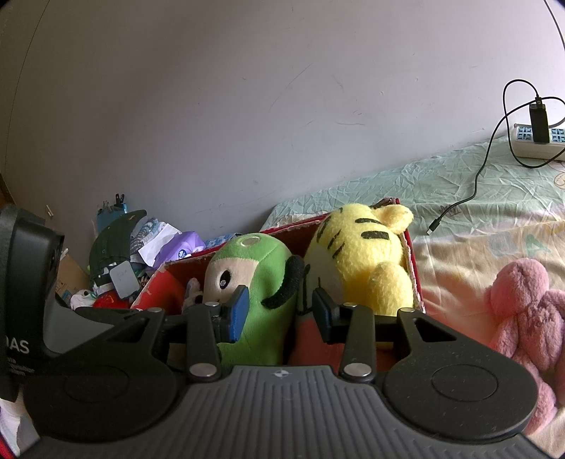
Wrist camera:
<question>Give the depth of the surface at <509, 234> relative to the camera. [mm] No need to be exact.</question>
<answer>242 mm</answer>
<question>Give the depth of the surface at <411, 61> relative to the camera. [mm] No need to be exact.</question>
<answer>413 mm</answer>
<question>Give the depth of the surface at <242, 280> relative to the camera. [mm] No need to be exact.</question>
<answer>167 mm</answer>
